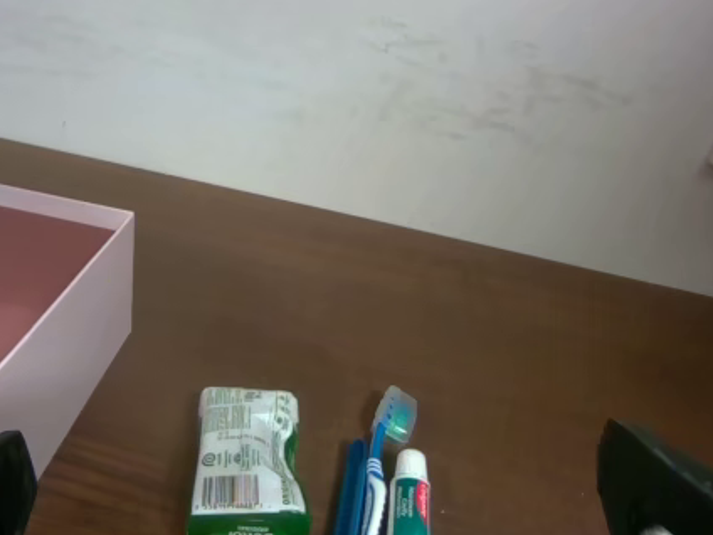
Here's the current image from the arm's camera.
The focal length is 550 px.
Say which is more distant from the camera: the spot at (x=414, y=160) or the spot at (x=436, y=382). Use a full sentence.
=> Of the two, the spot at (x=414, y=160) and the spot at (x=436, y=382), the farther is the spot at (x=414, y=160).
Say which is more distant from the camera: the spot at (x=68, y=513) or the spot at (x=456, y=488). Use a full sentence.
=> Of the two, the spot at (x=68, y=513) and the spot at (x=456, y=488), the farther is the spot at (x=456, y=488).
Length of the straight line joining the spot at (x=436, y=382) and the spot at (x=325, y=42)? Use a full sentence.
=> A string stretched from the spot at (x=436, y=382) to the spot at (x=325, y=42) would measure 13.9 inches.
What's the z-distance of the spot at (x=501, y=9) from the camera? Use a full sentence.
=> The z-distance from the camera to the spot at (x=501, y=9) is 20.9 inches.
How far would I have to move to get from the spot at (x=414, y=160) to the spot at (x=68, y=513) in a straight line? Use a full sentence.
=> The spot at (x=68, y=513) lies at a distance from the spot at (x=414, y=160) of about 18.6 inches.
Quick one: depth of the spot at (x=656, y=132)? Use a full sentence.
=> The image puts the spot at (x=656, y=132) at a depth of 23.0 inches.
